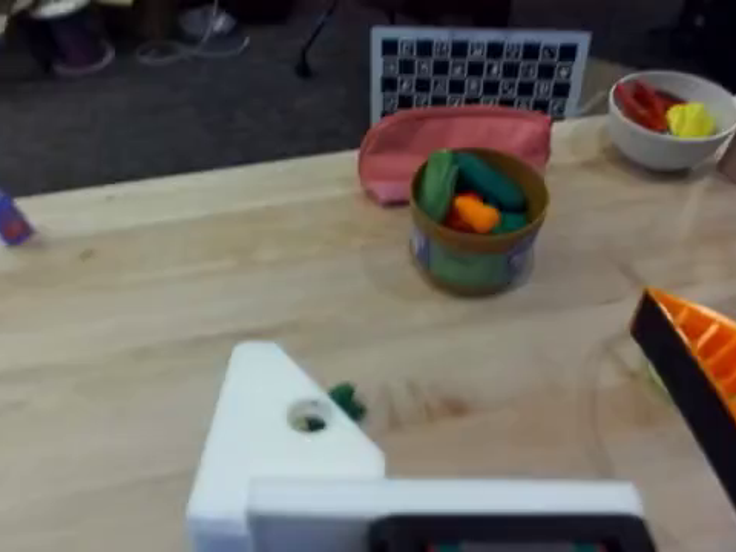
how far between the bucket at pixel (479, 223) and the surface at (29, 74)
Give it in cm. 320
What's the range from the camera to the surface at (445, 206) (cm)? 57
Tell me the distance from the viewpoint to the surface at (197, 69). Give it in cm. 288
